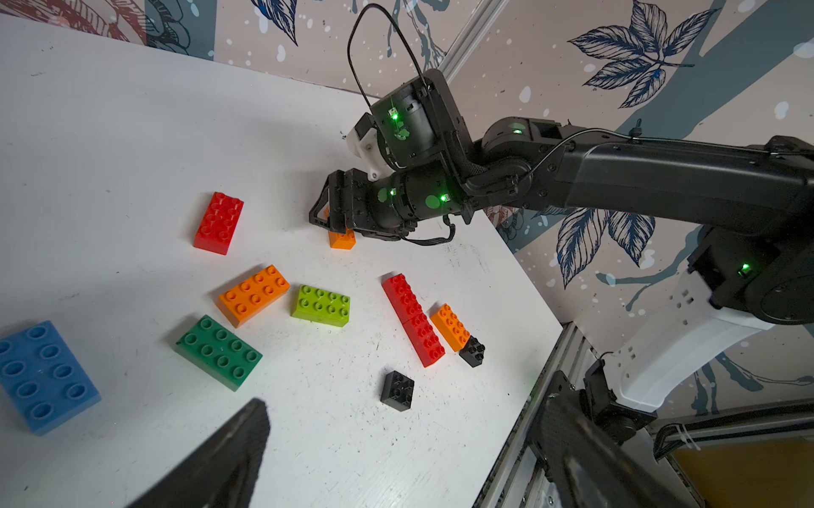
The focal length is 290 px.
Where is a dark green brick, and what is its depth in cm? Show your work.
Position in the image: (210, 346)
Edges: (188, 331), (249, 374)
Span in the image = √((249 - 188)² + (374 - 331)²) = 75 px
True span ≈ 6.2 cm
Depth = focal length × true span / span in the image = 290 × 6.2 / 75 = 24.0 cm
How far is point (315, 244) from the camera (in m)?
0.398
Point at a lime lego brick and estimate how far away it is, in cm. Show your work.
Position in the image: (320, 305)
Edges: (296, 300), (349, 313)
Span in the image = √((349 - 296)² + (313 - 300)²) = 55 px
True span ≈ 6.3 cm
Depth = focal length × true span / span in the image = 290 × 6.3 / 55 = 33.2 cm
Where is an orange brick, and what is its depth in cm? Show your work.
Position in the image: (252, 295)
Edges: (243, 281), (263, 308)
Span in the image = √((263 - 243)² + (308 - 281)²) = 34 px
True span ≈ 3.4 cm
Depth = focal length × true span / span in the image = 290 × 3.4 / 34 = 29.0 cm
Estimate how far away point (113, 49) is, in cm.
36.5
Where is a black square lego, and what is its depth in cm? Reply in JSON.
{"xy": [397, 394], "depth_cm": 33.4}
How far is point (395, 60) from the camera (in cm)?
72.1
